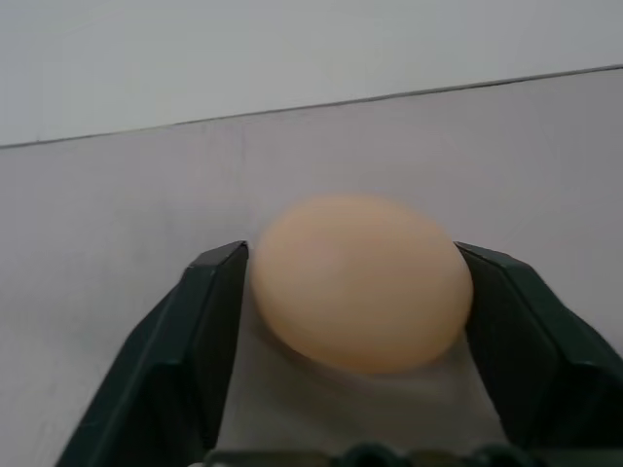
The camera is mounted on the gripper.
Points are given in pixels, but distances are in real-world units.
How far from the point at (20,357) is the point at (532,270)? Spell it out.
Twelve centimetres
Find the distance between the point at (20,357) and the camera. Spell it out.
Nine centimetres
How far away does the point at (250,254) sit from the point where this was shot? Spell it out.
Ten centimetres
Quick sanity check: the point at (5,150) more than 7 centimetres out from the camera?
Yes
